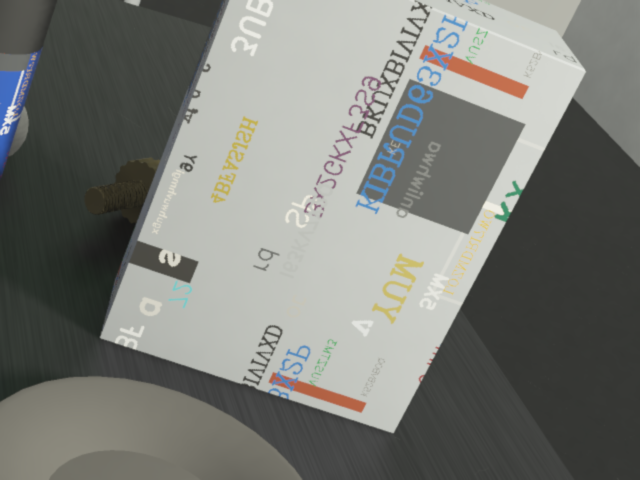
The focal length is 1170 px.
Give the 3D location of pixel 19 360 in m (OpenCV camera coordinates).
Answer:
(-0.135, 0.054, 0.526)

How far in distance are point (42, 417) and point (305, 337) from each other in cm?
14.3

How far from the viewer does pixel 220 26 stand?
0.498 m

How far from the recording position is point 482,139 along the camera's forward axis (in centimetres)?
52.5

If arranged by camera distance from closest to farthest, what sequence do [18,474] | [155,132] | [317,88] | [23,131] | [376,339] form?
[18,474]
[317,88]
[376,339]
[23,131]
[155,132]

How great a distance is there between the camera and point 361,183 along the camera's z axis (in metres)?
0.533

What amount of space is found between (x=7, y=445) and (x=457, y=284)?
0.730 ft

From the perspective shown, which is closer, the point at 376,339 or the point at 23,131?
the point at 376,339

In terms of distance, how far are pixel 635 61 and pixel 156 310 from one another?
4.821m

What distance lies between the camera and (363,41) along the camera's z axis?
0.503 meters

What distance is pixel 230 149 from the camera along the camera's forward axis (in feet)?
1.719

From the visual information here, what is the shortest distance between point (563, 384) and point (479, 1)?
2368mm

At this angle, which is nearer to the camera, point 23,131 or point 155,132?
point 23,131

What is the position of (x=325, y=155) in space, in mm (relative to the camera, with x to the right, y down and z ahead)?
(2, -38, 527)

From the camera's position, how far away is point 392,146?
52.6 cm

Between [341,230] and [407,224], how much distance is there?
3.1 centimetres

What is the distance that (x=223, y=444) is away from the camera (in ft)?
1.674

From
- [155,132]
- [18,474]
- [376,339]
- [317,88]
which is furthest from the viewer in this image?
[155,132]

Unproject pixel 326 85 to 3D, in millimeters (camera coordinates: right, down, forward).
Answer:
(3, -68, 512)

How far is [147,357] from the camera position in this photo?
1.866 feet

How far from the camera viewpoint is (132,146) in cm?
77.6

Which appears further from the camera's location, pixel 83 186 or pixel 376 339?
pixel 83 186

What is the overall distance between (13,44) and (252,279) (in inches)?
6.00
